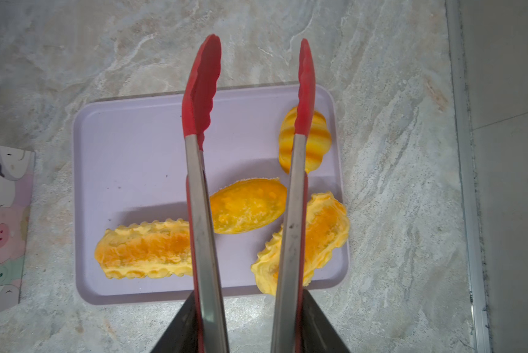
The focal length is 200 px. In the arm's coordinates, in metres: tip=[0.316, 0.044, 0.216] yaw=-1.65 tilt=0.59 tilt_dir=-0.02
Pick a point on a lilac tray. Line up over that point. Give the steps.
Lilac tray: pixel (132, 138)
Where the gripper would land: (251, 240)
Gap right in the image ≈ -0.177 m
Gap up in the image ≈ 0.139 m
Image right, in the arm's axes = (cos(yaw), sin(yaw)) = (cos(-1.65), sin(-1.65)) = (-0.079, -0.997)
Image up, in the arm's axes = (-sin(yaw), cos(yaw)) = (0.997, -0.079)
Move = gap right · image right + gap up · image up = -0.177 · (-0.079, -0.997) + 0.139 · (0.997, -0.079) = (0.153, 0.165) m
New position = tip + move = (0.316, 0.044) + (0.153, 0.165) = (0.469, 0.209) m
Distance to move = √(0.153² + 0.165²) = 0.225 m
Already lined up (within 0.02 m)? 0.225 ≥ 0.02, so no
